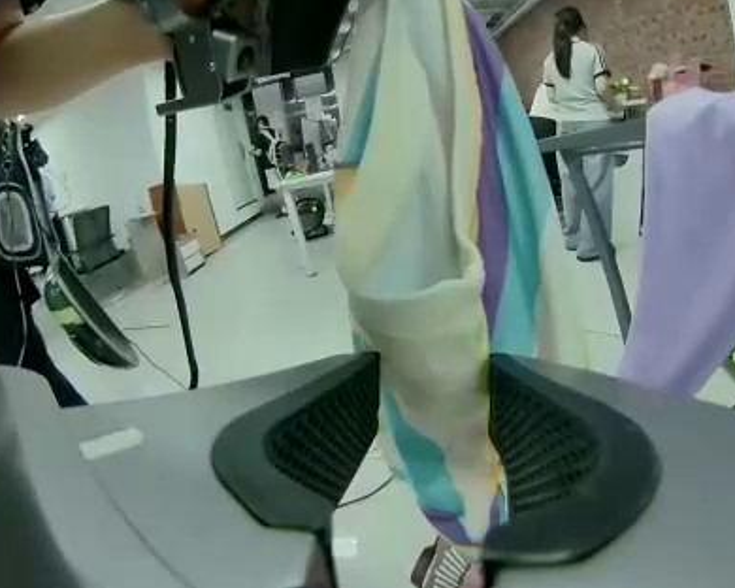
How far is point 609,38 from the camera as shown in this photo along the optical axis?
1.283 metres

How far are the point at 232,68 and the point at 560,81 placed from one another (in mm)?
1817

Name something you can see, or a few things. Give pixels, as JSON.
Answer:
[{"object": "garment", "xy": [417, 155]}]

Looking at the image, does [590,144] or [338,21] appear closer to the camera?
[338,21]

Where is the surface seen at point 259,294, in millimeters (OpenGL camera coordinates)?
(-822, -27, -2206)

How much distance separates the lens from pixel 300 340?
158.1cm

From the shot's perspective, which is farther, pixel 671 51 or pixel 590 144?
pixel 671 51

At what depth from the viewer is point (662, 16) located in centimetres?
69.1

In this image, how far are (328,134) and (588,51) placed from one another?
2664 mm

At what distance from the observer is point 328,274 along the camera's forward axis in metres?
2.264

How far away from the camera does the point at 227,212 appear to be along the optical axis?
4.215 meters

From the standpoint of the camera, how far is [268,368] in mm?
1437

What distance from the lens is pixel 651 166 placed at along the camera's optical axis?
146 mm

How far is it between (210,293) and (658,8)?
4.389 metres

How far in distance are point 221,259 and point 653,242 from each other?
12.270 ft

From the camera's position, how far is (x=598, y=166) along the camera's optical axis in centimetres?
115.9

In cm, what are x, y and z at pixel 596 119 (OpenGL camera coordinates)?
(126.2, 91.9, -104.8)

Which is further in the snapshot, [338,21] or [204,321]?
[204,321]
